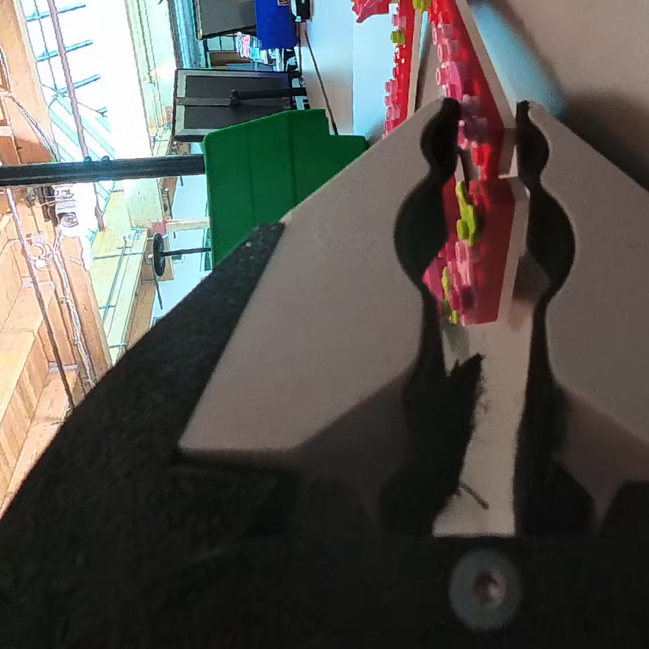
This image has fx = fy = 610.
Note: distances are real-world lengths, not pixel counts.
How far is the spot at pixel (x=512, y=487) from the spot at pixel (x=338, y=553)? Tell me briefly. Just about 16.3 centimetres.
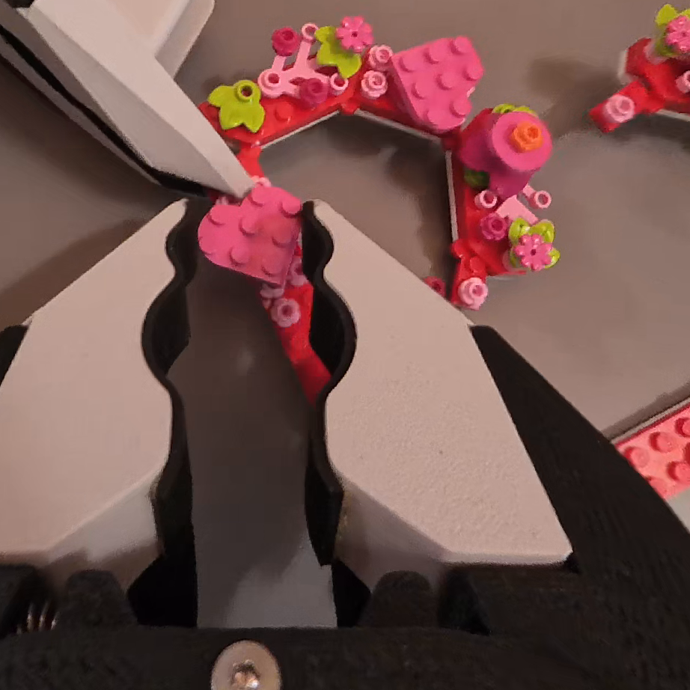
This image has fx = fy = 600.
How far is the spot at pixel (x=195, y=479) from the spot at pixel (x=477, y=410)? Tell me briefly. Just about 10.2 centimetres.
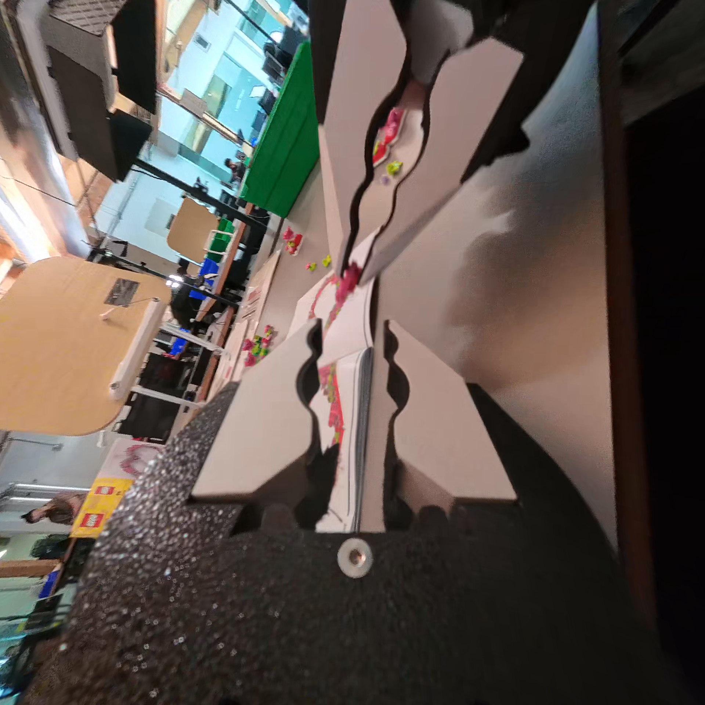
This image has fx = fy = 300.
How far is the spot at pixel (x=130, y=42) from the spot at pixel (x=133, y=343)? Tell me briefly. Just about 57.7 centimetres.
